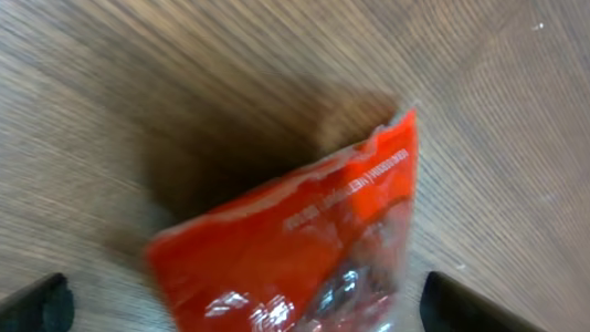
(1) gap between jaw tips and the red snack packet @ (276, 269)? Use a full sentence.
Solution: Right now, the red snack packet @ (276, 269) is 1.6 centimetres from the gripper tips.
